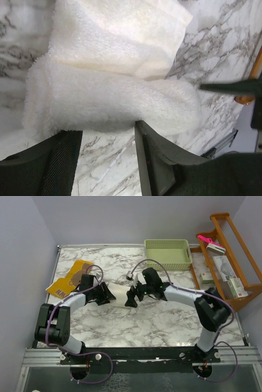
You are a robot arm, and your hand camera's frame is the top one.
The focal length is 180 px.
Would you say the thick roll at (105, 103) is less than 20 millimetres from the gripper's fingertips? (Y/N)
N
